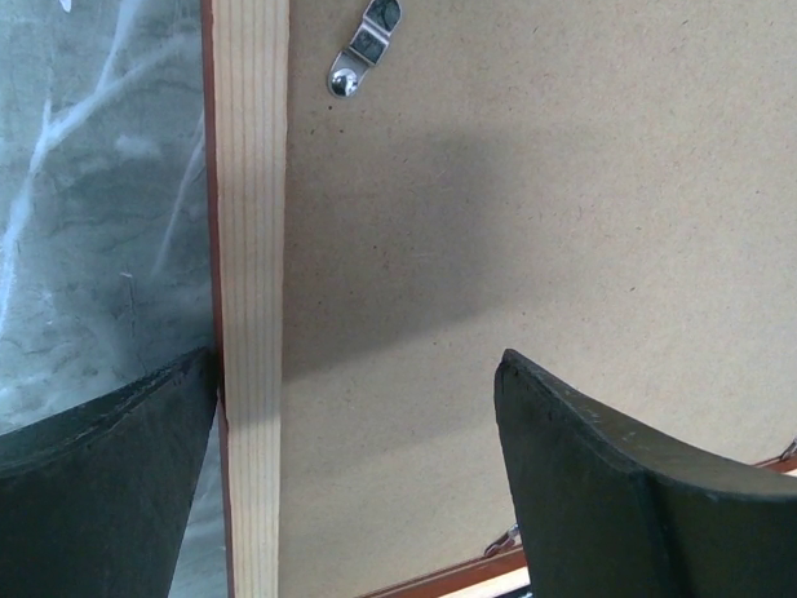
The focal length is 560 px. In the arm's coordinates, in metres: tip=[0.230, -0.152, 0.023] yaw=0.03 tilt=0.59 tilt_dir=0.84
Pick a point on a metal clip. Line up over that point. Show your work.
Metal clip: pixel (364, 49)
Where the gripper would land: (337, 334)
Gap right in the image ≈ 0.007 m
Gap up in the image ≈ 0.075 m
Image right, in the arm's axes = (cos(yaw), sin(yaw)) = (cos(0.03), sin(0.03)) = (1.000, 0.030)
Image up, in the arm's axes = (-sin(yaw), cos(yaw)) = (-0.030, 1.000)
Move = gap right * image right + gap up * image up = 0.007 * (1.000, 0.030) + 0.075 * (-0.030, 1.000) = (0.005, 0.075) m
Target = tip + move = (0.230, -0.152) + (0.005, 0.075) = (0.235, -0.077) m
Length of the move = sqrt(0.005^2 + 0.075^2) = 0.075 m
Lined up before the move (within 0.02 m)? 0.075 >= 0.02, so no
